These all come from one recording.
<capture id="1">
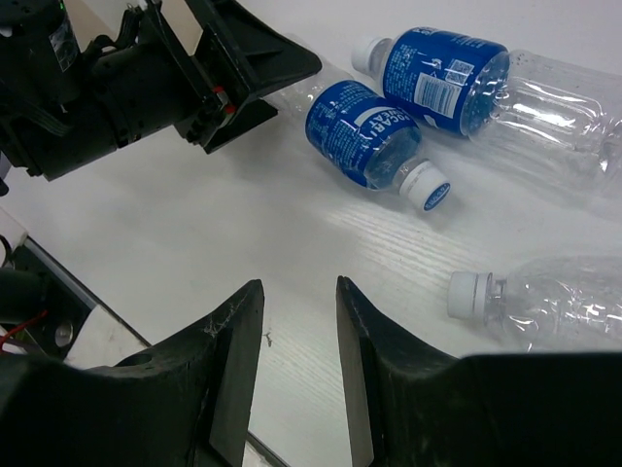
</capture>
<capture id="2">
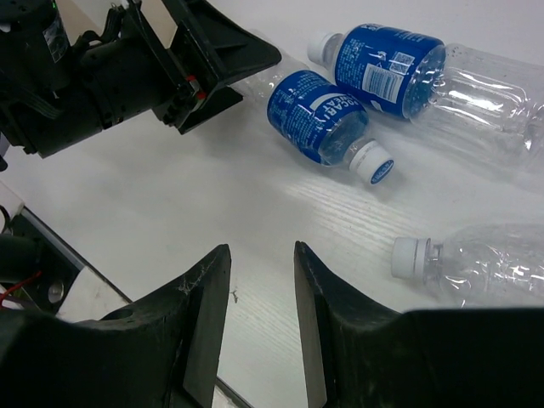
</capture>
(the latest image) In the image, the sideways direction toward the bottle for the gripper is right.
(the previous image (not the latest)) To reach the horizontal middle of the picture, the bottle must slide left.
